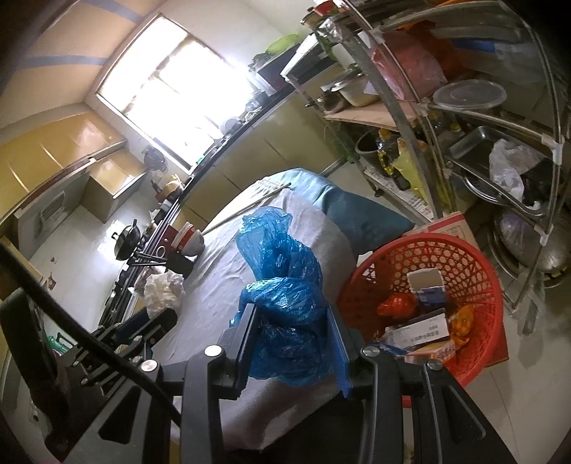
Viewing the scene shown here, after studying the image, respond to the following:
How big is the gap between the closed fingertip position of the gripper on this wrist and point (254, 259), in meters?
0.056

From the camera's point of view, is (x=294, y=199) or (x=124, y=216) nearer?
(x=294, y=199)

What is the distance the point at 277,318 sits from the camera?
0.118 meters

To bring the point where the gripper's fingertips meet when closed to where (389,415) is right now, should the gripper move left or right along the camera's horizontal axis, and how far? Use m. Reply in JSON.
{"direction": "right", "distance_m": 0.029}

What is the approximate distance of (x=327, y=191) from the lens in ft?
1.353

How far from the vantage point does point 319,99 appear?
0.777 metres

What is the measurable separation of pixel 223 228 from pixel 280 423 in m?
0.664

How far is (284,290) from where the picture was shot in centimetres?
12.4

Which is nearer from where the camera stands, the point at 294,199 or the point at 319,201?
the point at 319,201

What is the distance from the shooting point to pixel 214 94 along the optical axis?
1672 mm

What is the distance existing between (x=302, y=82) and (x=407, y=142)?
1312 millimetres

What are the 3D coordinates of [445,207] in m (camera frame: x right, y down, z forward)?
(0.473, -0.133, 0.531)

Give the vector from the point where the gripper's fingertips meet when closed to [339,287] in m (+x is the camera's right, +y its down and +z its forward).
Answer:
(0.075, 0.017, 0.193)

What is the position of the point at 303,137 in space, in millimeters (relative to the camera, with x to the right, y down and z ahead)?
(114, -873, 1516)

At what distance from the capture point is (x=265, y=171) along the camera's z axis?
1639 millimetres

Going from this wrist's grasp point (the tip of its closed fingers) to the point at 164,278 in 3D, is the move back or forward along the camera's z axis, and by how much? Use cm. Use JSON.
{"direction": "forward", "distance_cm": 5.6}

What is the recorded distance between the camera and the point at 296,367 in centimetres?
11.8

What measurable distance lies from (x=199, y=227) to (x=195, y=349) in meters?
1.431

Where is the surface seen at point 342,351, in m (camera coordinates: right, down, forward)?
(0.022, 0.041, 0.082)

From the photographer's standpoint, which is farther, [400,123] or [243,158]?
[243,158]

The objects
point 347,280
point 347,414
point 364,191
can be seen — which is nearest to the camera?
point 347,414

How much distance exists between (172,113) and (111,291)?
5.837 ft

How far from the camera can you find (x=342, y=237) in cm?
34.2

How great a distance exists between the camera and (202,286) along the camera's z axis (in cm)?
59.8

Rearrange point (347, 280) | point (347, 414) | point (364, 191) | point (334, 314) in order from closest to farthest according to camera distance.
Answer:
1. point (334, 314)
2. point (347, 414)
3. point (347, 280)
4. point (364, 191)

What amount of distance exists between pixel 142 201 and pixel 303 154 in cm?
181.0

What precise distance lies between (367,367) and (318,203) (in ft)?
1.175
